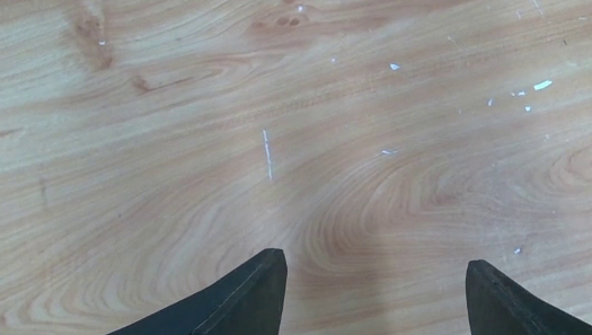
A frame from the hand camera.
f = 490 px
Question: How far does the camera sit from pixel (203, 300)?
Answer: 10.6 centimetres

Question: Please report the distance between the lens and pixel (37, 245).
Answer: 23.9 centimetres

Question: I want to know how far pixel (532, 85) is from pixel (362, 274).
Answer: 11.9 centimetres

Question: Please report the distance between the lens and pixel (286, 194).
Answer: 22.7 centimetres

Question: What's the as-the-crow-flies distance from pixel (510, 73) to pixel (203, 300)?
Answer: 18.0 centimetres

